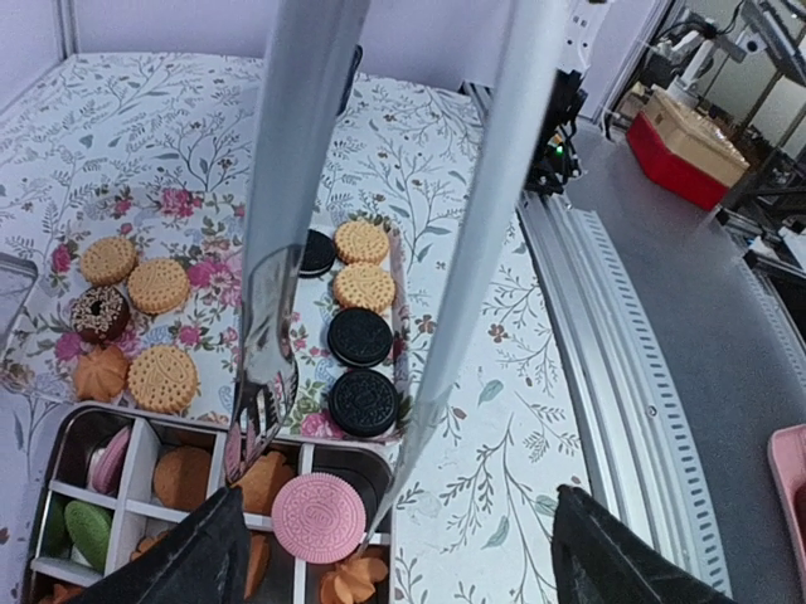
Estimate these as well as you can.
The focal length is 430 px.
### The tray at (153, 434) would vanish from the frame earliest under a pan in which direction, left or right?
right

### Splitting the photo down the middle, which half would be safe to throw away if the part of the tray at (153, 434) is needed, right or left?
right

